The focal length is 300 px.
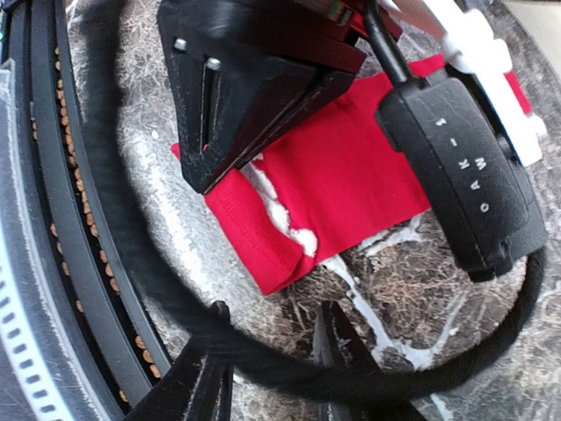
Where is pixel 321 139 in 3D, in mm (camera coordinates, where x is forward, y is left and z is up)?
(138, -23, 34)

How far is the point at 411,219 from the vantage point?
0.138 metres

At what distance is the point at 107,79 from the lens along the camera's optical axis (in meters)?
0.160

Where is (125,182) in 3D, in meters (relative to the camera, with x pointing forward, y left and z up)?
(0.149, 0.079, 0.015)

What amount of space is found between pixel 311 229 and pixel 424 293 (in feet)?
0.220

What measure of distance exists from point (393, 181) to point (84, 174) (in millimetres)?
167

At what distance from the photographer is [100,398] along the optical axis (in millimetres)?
131

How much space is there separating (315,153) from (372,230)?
4.5 cm

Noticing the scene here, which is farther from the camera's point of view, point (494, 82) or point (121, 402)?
point (121, 402)

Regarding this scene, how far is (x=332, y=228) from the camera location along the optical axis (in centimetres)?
13.4

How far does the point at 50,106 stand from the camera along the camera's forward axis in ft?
0.528

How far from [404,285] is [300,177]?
0.240ft

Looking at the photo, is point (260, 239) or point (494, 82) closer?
point (494, 82)

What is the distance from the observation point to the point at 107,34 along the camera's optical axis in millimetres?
167

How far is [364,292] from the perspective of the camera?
0.442 ft

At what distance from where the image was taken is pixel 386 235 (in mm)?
138

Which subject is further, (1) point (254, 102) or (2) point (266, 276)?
(2) point (266, 276)

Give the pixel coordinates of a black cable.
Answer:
(289, 380)
